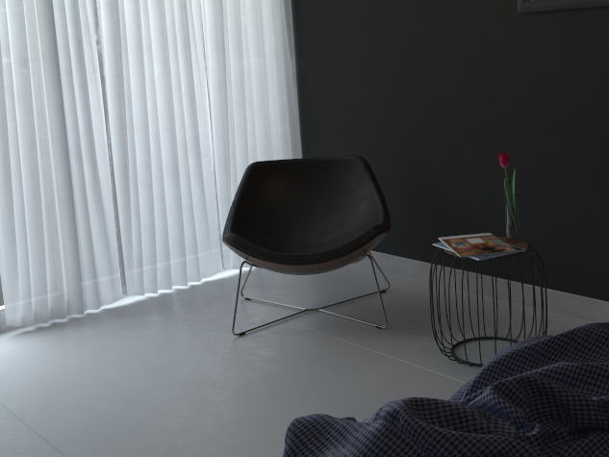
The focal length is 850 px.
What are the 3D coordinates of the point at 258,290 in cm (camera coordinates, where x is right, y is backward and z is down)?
(-24, -451, 32)

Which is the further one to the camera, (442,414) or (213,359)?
(213,359)

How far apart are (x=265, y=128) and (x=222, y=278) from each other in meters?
0.88

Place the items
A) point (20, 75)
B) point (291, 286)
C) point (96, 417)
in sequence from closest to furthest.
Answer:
point (96, 417) → point (20, 75) → point (291, 286)

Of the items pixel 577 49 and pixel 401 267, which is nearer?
pixel 577 49

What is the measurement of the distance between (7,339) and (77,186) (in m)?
0.79

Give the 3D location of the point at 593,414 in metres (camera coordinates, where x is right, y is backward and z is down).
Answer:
(0.52, -1.56, 0.33)

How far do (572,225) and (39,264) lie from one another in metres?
2.47

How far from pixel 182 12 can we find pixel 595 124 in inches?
85.5

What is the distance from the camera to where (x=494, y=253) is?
126 inches

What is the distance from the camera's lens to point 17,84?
396 cm

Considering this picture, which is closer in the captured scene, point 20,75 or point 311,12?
point 20,75

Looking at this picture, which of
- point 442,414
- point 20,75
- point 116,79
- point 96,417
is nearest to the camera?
point 442,414

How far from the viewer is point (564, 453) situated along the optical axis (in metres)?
1.53

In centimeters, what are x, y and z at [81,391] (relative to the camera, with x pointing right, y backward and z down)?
(-86, -336, 62)

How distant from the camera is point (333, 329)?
3837mm

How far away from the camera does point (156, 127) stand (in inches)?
174

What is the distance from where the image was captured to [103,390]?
132 inches

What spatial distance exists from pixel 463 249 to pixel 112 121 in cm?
199

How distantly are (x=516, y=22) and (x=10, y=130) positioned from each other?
237 cm

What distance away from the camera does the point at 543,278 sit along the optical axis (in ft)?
12.7

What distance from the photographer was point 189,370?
3485 millimetres

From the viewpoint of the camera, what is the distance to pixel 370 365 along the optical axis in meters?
3.41
